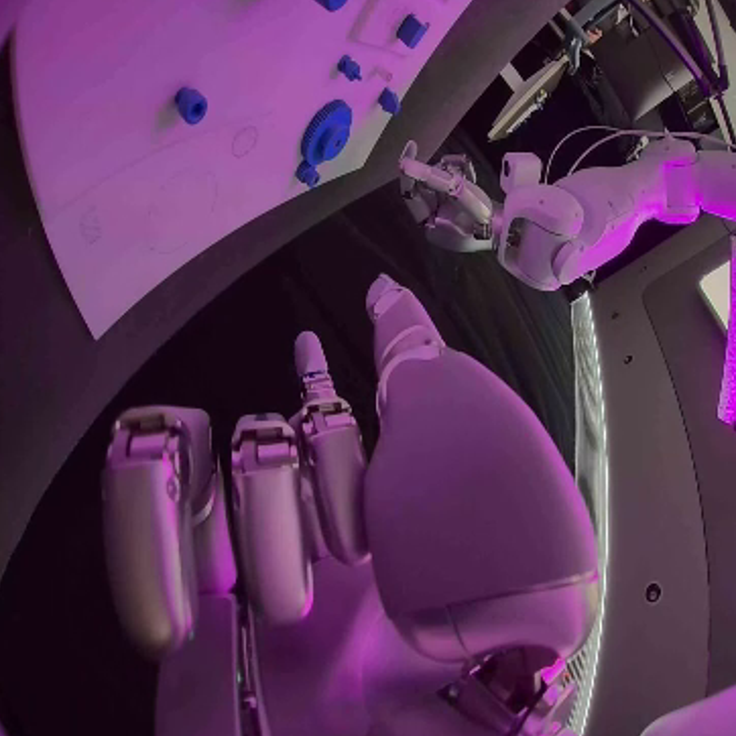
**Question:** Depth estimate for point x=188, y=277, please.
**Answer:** Roughly 9.6 in

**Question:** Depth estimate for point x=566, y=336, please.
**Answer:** Roughly 78.1 in

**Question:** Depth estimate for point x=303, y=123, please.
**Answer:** Roughly 8.3 in

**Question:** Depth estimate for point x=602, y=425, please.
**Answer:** Roughly 52.6 in

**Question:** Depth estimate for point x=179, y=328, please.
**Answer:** Roughly 11.1 in

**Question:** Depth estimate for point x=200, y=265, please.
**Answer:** Roughly 9.8 in

